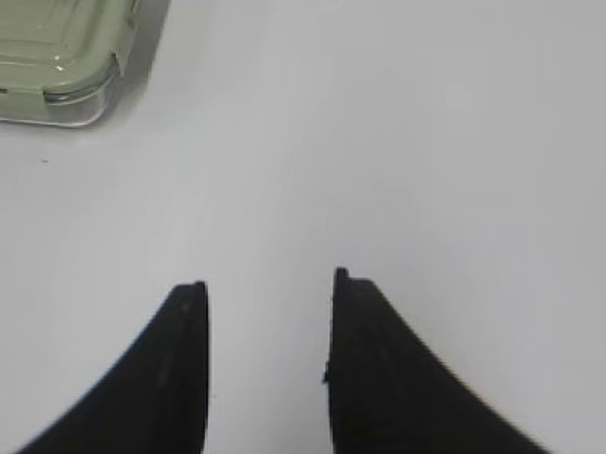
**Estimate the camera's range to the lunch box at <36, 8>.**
About 371 mm.

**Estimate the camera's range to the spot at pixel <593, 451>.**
About 333 mm.

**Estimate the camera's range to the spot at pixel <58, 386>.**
About 334 mm.

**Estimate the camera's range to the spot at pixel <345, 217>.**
About 385 mm.

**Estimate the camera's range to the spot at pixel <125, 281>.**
About 362 mm.

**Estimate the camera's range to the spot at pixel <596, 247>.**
About 383 mm.

